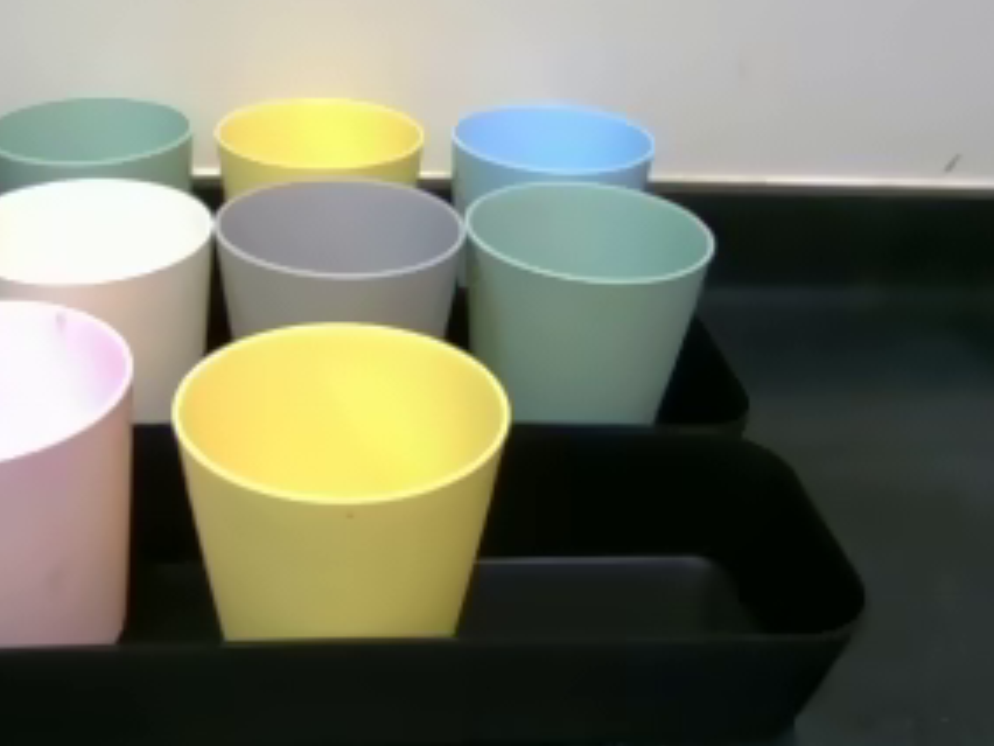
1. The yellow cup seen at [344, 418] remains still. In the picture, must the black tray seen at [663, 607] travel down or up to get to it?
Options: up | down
up
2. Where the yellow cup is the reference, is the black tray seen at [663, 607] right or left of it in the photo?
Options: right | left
right
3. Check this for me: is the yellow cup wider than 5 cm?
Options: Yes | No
Yes
